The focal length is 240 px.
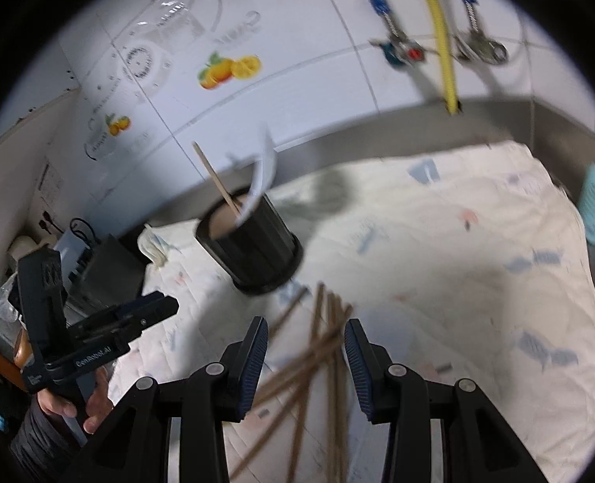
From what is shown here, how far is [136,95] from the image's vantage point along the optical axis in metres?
0.298

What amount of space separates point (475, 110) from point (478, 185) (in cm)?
12.9

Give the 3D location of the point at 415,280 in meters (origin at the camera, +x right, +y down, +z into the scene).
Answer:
(0.128, 0.041, 0.235)

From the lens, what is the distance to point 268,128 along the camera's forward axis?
357 millimetres

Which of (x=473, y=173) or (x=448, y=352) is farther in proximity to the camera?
(x=473, y=173)

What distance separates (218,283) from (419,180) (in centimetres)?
35.3

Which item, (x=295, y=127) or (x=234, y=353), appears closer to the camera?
(x=234, y=353)

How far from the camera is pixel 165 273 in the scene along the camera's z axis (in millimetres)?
482

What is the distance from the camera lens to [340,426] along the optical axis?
0.159 metres

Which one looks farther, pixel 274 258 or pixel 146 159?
pixel 146 159

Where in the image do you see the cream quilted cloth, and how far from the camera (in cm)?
(460, 263), 22.1 cm

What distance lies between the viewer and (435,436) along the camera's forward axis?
118mm

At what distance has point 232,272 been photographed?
29.8 cm

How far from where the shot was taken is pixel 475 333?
0.542 feet

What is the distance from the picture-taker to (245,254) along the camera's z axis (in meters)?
0.272

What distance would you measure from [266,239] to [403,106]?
0.290 meters

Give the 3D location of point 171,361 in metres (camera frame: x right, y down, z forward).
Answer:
(-0.195, 0.179, 0.299)

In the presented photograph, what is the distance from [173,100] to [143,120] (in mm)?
77
